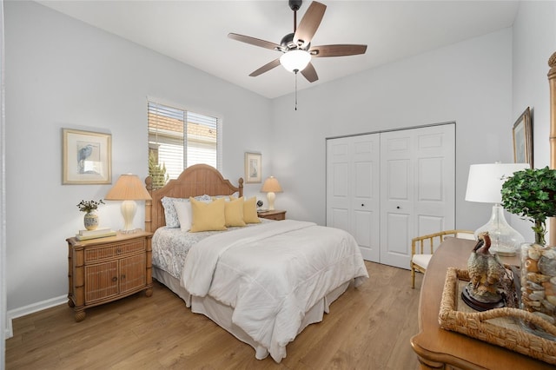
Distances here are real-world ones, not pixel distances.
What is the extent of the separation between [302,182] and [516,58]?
3209 millimetres

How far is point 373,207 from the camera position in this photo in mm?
3791

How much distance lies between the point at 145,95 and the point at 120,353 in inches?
113

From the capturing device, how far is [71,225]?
8.42ft

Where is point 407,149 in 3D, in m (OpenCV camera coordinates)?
(1.87, -0.51, 3.47)

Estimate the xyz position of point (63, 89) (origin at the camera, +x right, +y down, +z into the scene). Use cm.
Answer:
(-225, -101, 252)

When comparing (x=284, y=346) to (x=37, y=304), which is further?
(x=37, y=304)

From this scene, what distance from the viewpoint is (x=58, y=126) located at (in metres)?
2.49

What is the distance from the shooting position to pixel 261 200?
4.87 metres

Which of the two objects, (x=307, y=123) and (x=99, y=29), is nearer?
(x=99, y=29)

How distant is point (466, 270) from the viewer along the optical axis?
1121 mm

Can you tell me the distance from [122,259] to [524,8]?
447 cm

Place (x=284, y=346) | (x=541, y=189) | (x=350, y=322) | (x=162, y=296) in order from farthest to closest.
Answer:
1. (x=162, y=296)
2. (x=350, y=322)
3. (x=284, y=346)
4. (x=541, y=189)

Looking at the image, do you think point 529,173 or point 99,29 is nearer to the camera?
point 529,173

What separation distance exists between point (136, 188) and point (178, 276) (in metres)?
1.06

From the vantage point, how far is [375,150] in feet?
12.3

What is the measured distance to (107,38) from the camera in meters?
2.82

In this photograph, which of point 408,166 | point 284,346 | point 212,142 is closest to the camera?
point 284,346

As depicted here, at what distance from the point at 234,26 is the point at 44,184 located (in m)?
2.60

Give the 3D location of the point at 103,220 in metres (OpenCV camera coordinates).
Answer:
(-2.03, 0.41, 2.78)

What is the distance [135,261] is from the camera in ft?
8.30

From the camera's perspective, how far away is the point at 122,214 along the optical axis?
2.70 meters

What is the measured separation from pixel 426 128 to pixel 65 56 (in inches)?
174
